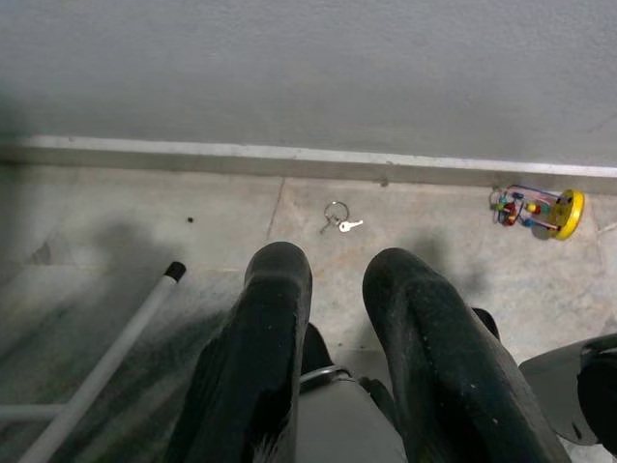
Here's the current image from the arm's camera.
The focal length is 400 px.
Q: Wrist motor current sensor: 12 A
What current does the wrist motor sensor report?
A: 12 A
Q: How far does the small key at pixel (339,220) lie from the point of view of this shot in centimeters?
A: 66.4
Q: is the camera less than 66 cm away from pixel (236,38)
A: yep
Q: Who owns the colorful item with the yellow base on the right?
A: The photo can't show who owns it.
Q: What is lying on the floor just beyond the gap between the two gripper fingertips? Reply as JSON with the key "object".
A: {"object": "keys on a ring"}
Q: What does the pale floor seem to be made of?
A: Stone, perhaps marble
